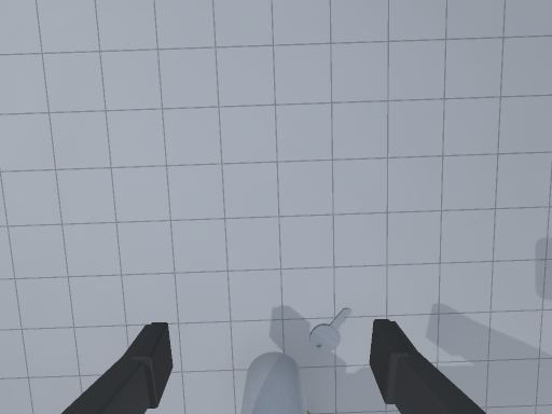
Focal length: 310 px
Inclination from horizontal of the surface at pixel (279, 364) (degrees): 89 deg
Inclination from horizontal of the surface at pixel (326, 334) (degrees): 0 deg
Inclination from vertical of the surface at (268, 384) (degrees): 1 deg
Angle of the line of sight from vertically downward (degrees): 7 deg
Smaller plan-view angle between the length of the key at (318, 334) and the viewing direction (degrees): 23 deg
